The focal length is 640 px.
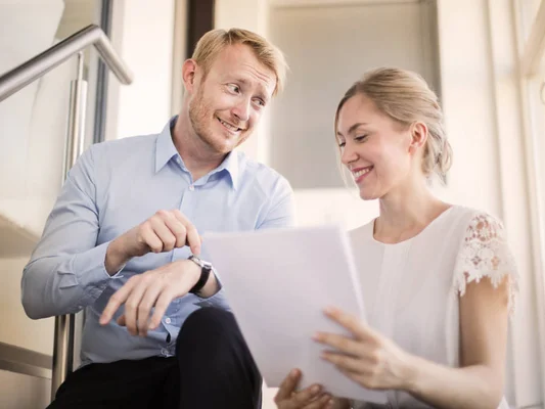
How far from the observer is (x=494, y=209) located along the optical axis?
3.33 m

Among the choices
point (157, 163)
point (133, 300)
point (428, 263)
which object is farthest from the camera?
point (157, 163)

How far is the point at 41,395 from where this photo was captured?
1.75 m

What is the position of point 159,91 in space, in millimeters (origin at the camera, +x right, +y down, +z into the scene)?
(-556, -553, 3134)

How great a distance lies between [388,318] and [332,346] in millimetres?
398

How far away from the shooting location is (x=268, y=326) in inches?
38.1

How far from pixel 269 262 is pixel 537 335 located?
8.85 ft

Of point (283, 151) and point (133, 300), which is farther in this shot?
point (283, 151)

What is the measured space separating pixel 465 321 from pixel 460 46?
106 inches

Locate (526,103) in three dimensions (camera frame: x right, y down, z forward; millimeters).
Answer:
(1327, -527, 3344)

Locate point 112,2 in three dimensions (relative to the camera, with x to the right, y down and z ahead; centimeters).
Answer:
(-68, -86, 273)

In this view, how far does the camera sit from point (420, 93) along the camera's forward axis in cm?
144

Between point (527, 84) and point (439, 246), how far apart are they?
2.44 meters

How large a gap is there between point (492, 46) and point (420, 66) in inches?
15.6

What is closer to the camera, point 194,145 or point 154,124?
point 194,145

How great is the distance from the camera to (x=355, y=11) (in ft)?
12.5

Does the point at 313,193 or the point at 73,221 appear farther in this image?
the point at 313,193

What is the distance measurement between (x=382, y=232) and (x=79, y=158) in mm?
762

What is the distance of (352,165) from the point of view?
1.43 m

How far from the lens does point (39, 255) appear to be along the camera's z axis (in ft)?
4.44

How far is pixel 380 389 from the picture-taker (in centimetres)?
90

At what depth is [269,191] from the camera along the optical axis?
163cm

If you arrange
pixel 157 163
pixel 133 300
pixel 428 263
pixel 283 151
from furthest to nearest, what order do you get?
pixel 283 151
pixel 157 163
pixel 428 263
pixel 133 300
